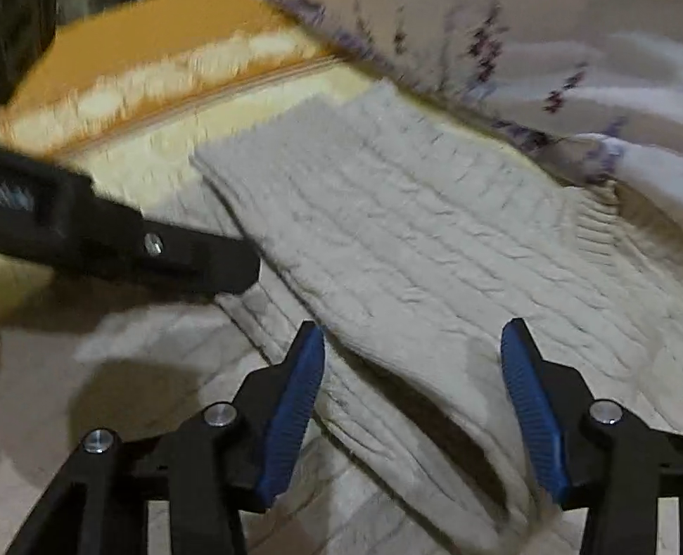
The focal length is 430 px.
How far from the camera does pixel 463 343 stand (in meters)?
0.15

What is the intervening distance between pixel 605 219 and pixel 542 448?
6.73 inches

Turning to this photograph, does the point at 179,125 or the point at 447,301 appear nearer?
the point at 447,301

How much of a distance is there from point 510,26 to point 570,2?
39 mm

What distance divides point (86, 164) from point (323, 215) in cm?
15.5

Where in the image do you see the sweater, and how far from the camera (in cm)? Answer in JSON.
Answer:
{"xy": [417, 223], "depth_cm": 18.8}

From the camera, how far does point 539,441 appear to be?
3.26 inches

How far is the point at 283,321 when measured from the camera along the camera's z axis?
15.7 cm

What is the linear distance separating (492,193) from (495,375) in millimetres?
107

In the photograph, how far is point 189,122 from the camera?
242mm

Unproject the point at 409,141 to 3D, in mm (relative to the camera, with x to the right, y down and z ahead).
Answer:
(36, -74, 223)

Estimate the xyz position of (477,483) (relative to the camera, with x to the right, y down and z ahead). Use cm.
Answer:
(4.2, 7.1, 12.8)

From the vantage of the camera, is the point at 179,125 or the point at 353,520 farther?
the point at 179,125

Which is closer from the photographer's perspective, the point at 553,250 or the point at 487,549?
the point at 487,549

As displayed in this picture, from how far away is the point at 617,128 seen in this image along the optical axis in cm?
17.9

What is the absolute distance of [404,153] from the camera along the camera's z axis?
21.6 centimetres

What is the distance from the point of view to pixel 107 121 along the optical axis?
246 mm

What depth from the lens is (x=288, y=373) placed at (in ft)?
0.34
